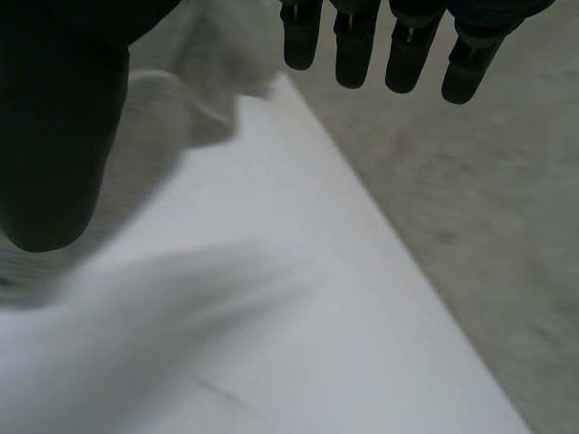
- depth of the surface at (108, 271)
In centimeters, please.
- Depth: 27.8 cm.
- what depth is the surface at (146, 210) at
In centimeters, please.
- Close to 33.5 cm.
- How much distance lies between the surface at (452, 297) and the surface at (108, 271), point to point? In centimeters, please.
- Roughly 58.2 cm.
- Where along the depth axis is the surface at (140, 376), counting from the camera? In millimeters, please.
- Around 250 mm.
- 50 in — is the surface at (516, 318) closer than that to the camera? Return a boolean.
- true
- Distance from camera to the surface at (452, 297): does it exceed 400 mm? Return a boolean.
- true
